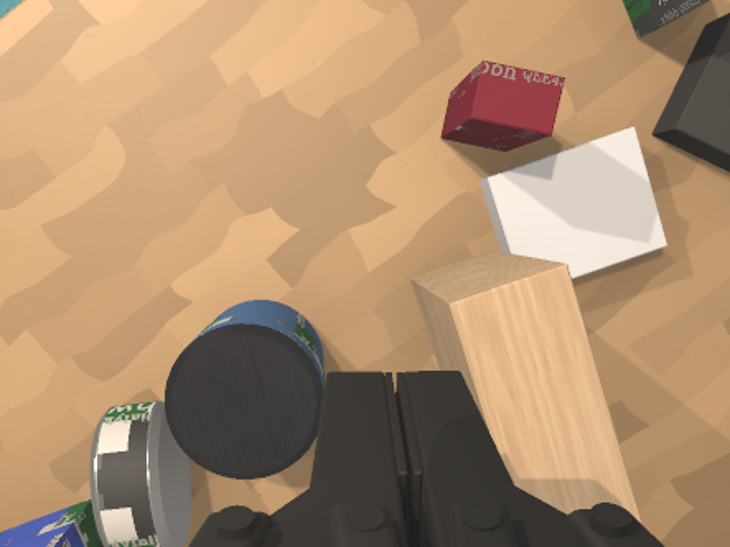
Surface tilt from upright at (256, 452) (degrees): 90
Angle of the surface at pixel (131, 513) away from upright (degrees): 87
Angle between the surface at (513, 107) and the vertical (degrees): 90
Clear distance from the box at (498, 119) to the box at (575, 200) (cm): 1.0
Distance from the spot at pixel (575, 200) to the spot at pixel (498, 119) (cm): 9.5
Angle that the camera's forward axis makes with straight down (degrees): 5
